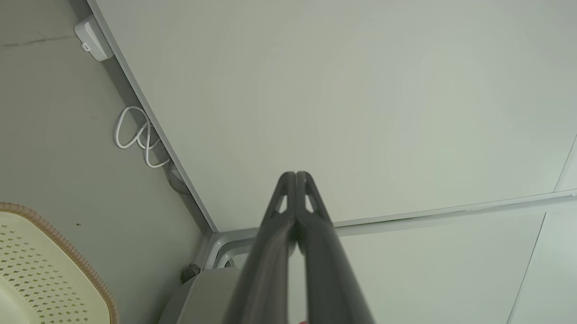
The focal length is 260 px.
What's the distance to the point at <460, 149> from the camera position? Report lengths in m. Just the number. -> 0.721
Give me the range from the camera to the point at <96, 69>. Report lengths in m. Just the number. -> 0.665
Which would the camera see as farther away: the point at <470, 283> or the point at <461, 123>? -> point at <470, 283>
From where this photo was taken, how far away is the point at <386, 51>? Report lengths in m. Just the number. -> 0.602
0.4 meters: is the point at <385, 179> farther than that from the camera? (Y/N) -> Y
Is the point at <237, 261> less than 2 meters from the camera? (Y/N) -> Y
